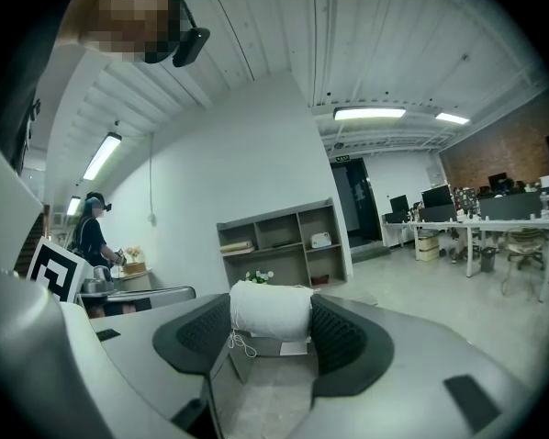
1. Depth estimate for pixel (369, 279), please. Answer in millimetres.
Roughly 1940 millimetres
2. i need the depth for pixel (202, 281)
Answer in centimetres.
Roughly 113.6 centimetres
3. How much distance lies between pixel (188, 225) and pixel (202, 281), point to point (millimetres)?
Roughly 543 millimetres
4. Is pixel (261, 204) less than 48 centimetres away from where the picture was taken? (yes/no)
No
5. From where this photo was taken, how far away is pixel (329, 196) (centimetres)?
Roughly 99.2 centimetres
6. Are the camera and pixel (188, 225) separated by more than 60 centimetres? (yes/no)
Yes
